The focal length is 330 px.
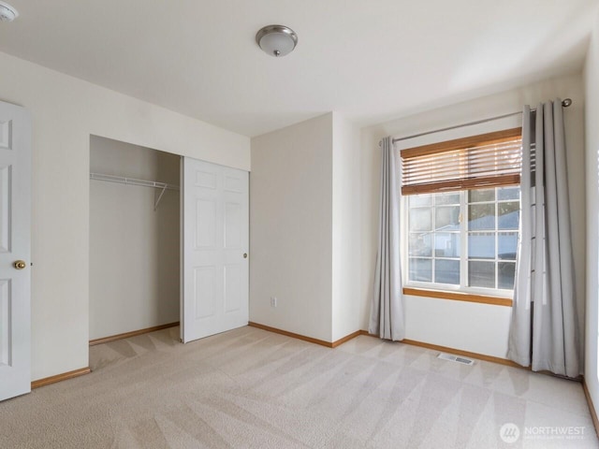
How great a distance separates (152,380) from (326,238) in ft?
6.61

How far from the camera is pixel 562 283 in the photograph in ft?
8.40

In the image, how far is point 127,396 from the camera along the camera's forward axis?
2.34 m

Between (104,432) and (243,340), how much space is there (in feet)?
5.76

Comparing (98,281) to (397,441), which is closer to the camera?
(397,441)

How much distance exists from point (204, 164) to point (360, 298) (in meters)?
2.39

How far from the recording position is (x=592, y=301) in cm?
217

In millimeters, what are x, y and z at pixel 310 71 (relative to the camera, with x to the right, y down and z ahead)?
(86, -1221, 2623)

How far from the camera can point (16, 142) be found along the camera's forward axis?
7.64ft

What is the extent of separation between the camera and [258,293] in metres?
4.13

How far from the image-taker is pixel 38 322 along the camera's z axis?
2.48 metres

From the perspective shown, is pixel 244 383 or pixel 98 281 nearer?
pixel 244 383

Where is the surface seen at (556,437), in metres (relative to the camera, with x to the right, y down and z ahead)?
(1.48, 1.22, 1.89)

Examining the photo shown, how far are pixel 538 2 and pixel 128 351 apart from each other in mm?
4187

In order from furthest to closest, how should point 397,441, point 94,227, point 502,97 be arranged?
point 94,227, point 502,97, point 397,441

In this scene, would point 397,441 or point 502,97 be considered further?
point 502,97

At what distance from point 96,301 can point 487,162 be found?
420cm

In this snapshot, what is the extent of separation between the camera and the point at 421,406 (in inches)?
87.4

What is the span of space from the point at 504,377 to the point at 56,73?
14.1 ft

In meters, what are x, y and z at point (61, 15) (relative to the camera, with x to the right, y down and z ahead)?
(-1.43, -1.25, 1.97)

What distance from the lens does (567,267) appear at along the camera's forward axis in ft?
8.35

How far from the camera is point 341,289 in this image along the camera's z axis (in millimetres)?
3568

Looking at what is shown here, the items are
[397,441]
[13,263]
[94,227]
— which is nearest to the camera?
[397,441]
